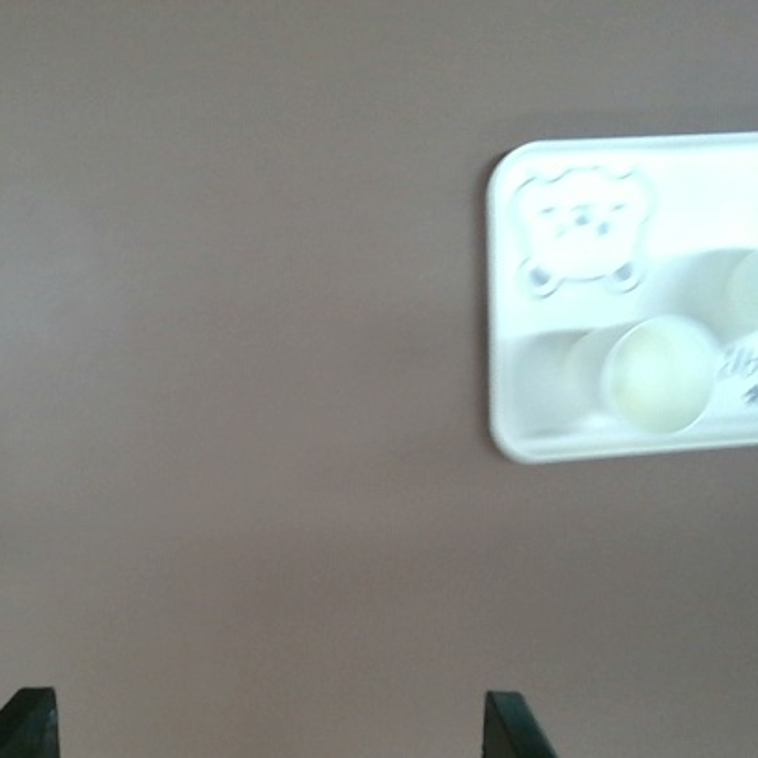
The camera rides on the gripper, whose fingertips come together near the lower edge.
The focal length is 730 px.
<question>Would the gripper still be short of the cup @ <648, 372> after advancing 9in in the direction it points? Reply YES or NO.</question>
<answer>YES.</answer>
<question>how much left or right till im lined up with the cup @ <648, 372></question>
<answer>8.9in to the right.</answer>
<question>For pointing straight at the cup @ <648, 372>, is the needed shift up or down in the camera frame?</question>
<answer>Up.</answer>
